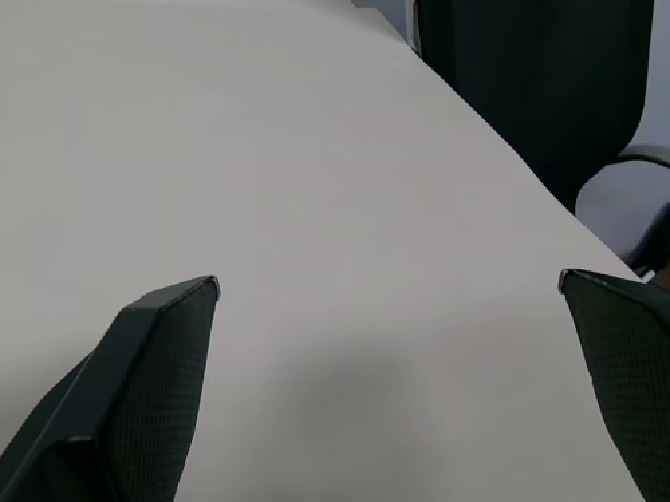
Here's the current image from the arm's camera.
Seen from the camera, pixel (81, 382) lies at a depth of 2.5 inches.
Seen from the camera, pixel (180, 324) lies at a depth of 3.2 inches.
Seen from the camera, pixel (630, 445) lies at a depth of 3.2 inches.
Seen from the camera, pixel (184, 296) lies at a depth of 3.4 inches.
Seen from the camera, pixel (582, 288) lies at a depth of 3.8 inches.
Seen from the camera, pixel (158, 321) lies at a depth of 2.9 inches.
